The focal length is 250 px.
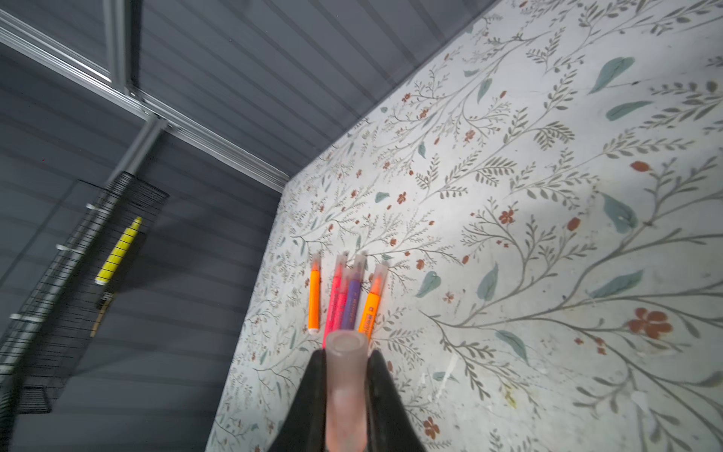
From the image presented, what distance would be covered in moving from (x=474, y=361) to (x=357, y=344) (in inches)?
6.68

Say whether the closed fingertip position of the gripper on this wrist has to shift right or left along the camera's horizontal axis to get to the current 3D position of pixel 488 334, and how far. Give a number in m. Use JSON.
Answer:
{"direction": "right", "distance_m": 0.114}

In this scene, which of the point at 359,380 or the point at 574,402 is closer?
the point at 359,380

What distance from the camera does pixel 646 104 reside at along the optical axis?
18.0 cm

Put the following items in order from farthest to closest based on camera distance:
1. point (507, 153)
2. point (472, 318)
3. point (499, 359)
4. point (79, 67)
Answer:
point (79, 67), point (507, 153), point (472, 318), point (499, 359)

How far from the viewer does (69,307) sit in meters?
0.50

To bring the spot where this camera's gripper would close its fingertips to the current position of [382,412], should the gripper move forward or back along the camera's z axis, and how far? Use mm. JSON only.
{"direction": "back", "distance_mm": 28}

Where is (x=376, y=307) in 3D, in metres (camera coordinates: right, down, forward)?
(0.034, 0.098, 0.304)

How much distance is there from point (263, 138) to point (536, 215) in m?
0.69

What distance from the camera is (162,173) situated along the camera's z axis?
2.178ft

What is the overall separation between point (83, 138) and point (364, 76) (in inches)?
25.69

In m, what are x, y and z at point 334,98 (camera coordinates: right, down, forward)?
(-0.032, -0.260, 0.575)

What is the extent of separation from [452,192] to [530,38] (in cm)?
18.1

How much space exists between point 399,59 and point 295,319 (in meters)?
0.49

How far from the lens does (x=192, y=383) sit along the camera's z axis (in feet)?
1.95

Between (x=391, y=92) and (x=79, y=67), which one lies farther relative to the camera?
(x=79, y=67)

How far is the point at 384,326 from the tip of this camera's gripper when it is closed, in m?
0.21

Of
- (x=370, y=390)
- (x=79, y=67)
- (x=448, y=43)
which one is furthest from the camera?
(x=79, y=67)

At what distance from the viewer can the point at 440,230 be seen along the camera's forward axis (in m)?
0.28

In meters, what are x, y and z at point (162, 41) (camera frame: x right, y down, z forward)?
(-0.387, -0.350, 0.529)

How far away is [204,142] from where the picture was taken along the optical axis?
0.73 meters

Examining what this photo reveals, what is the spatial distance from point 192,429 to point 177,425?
34 millimetres

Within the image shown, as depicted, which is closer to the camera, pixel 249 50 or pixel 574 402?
pixel 574 402

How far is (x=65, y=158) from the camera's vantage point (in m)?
0.55

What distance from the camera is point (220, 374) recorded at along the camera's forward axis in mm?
631

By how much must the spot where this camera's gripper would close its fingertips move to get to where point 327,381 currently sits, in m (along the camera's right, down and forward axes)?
(-0.006, -0.001, -0.010)

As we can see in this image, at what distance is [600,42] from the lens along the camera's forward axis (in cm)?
22.0
